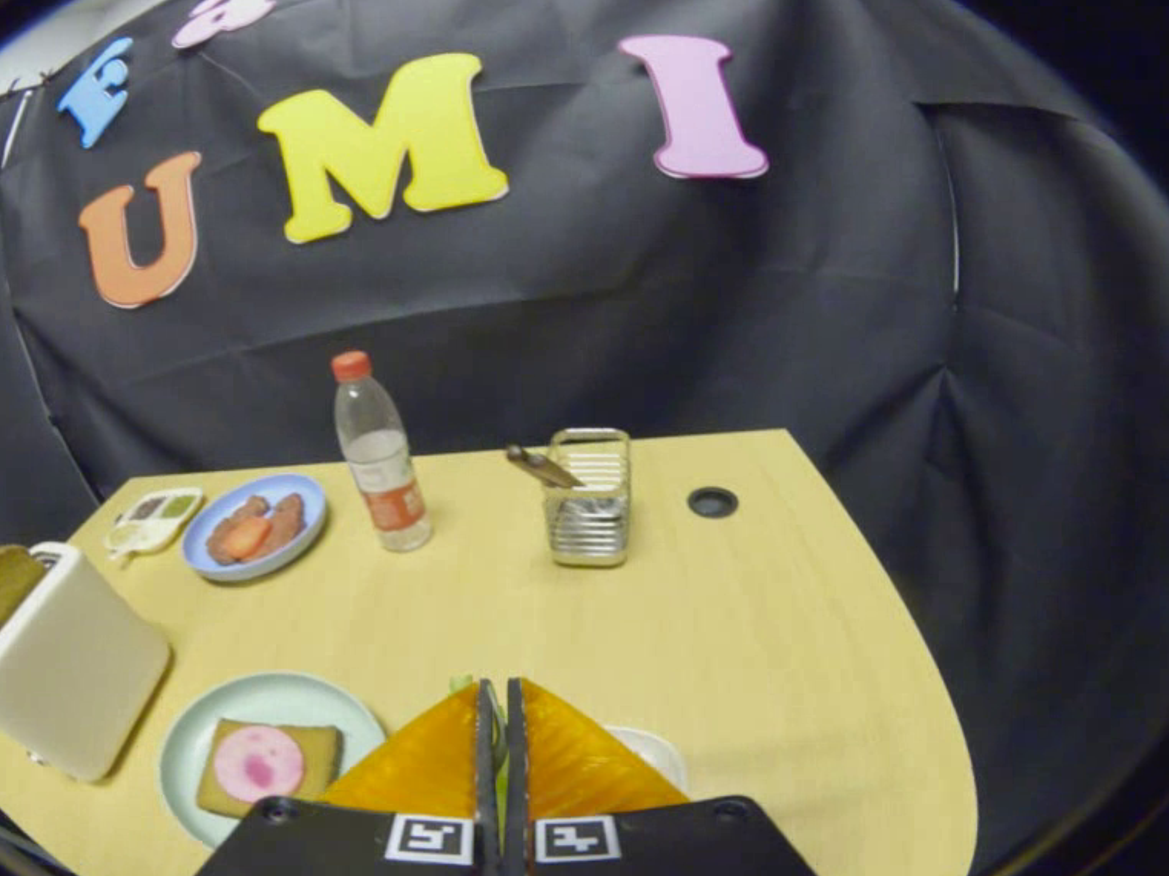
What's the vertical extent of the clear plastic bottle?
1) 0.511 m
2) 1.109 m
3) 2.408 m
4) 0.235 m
4) 0.235 m

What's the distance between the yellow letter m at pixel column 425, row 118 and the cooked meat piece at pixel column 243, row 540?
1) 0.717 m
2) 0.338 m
1) 0.717 m

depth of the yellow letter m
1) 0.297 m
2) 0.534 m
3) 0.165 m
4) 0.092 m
2) 0.534 m

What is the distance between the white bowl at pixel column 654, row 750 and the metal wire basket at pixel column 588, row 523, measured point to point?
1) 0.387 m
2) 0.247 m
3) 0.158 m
2) 0.247 m

